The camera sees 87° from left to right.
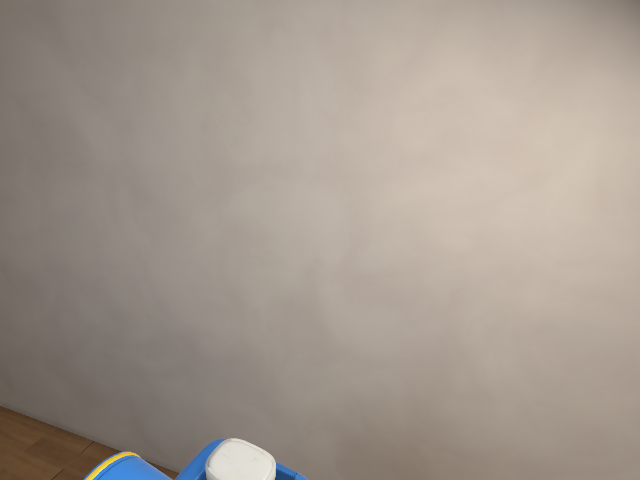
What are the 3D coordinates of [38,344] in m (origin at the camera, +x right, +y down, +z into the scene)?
(-1.721, 0.639, 2.052)

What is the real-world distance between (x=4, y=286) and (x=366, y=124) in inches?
90.33

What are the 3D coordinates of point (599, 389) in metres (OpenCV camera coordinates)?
(0.961, 0.514, 1.154)

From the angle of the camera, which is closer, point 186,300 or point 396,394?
point 396,394

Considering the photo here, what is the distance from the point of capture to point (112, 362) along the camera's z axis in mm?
1891

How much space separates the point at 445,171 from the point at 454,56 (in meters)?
0.338

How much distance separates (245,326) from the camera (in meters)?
1.534

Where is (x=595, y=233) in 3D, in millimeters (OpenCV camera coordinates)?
(843, -20, 1026)

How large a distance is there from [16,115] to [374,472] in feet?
7.754

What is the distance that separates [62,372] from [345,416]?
1784 millimetres

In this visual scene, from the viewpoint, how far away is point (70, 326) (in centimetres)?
191.0

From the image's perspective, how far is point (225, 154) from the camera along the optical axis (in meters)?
1.316

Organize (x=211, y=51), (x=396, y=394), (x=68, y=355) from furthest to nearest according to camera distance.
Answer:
(x=68, y=355)
(x=396, y=394)
(x=211, y=51)

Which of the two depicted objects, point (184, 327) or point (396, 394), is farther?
point (184, 327)

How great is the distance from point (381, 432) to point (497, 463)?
465 millimetres

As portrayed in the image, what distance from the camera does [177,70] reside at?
4.184 ft

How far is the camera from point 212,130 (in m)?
1.303

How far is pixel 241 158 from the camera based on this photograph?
1.301m

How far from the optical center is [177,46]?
4.094 feet

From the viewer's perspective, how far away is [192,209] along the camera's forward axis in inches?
56.54

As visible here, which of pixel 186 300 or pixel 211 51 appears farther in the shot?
pixel 186 300

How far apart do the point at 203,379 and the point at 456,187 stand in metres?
1.499

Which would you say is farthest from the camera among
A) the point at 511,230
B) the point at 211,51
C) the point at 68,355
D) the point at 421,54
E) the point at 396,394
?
the point at 68,355
